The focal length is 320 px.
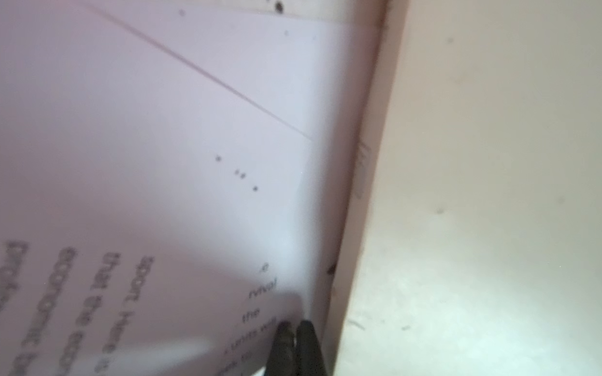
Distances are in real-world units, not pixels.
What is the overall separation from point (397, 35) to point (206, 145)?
0.168ft

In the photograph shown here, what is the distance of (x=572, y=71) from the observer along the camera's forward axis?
8.5cm

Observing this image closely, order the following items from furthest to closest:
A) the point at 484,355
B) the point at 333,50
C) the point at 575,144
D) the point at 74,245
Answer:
the point at 484,355 → the point at 575,144 → the point at 333,50 → the point at 74,245

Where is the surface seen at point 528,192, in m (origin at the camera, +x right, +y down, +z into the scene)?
(0.065, 0.001, 0.095)

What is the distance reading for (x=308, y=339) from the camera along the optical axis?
0.293 ft

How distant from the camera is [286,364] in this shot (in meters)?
0.08

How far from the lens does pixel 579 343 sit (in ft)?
0.39

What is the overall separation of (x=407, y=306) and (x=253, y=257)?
5.8cm

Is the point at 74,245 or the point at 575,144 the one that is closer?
the point at 74,245

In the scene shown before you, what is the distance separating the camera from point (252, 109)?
64 mm

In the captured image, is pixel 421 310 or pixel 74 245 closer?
pixel 74 245

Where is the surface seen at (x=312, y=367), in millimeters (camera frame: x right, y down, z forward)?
(3, 39, 80)

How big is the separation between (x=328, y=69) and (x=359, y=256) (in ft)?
0.17

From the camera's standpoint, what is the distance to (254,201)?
72 mm

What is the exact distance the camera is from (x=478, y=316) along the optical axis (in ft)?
0.36

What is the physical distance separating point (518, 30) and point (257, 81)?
0.07 m

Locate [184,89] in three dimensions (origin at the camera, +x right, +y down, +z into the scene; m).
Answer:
(-0.020, -0.016, 0.053)

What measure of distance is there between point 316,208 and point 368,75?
0.04 m

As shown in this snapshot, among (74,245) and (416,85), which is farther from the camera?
(416,85)

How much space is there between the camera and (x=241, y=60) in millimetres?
58

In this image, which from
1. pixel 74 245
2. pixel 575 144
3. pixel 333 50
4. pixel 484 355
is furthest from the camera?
pixel 484 355

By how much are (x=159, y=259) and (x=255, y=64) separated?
3.8cm

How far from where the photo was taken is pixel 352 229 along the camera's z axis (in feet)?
0.32
